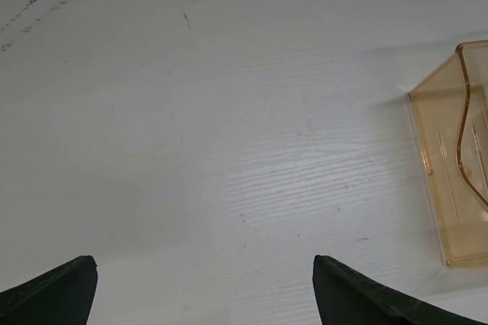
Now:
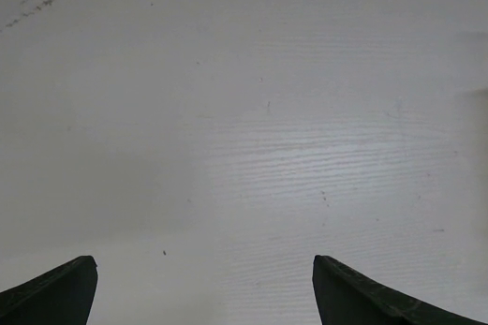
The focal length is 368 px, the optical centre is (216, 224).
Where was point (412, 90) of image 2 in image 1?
[321, 108]
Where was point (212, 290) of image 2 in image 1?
[141, 320]
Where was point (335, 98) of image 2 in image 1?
[245, 125]
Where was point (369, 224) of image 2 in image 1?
[291, 240]
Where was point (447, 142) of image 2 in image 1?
[361, 153]
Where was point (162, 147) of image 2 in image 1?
[83, 190]
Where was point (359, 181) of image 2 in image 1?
[276, 200]
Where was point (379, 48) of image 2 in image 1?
[284, 73]
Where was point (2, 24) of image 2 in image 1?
out of view
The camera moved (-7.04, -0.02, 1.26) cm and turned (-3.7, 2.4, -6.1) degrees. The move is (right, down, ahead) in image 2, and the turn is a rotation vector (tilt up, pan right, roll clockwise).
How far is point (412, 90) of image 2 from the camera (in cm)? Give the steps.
Match in image 1: (321, 108)
Lens distortion: small
Without the rotation = (321, 108) rotated by (3.7, -2.4, 6.1) degrees = (320, 94)
Disparity in x = 320 - 412 = -92 px
Pixels from centre = 320 - 216 = 104 px
Depth = (focal length · move right - pixels from centre · move ahead) / disparity = (368 · (-7.04) - 104 · 1.26) / (-92) = (-2590.72 - 131.04) / (-92) = -2721.76 / (-92) = 29.6 cm
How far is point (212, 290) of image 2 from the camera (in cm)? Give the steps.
Match in image 1: (141, 320)
Lens distortion: small
Without the rotation = (141, 320) rotated by (3.7, -2.4, 6.1) degrees = (117, 287)
Disparity in x = 117 - 212 = -95 px
Pixels from centre = 117 - 216 = -99 px
Depth = (focal length · move right - pixels from centre · move ahead) / disparity = (368 · (-7.04) - (-99) · 1.26) / (-95) = (-2590.72 - (-124.74)) / (-95) = -2465.98 / (-95) = 26.0 cm
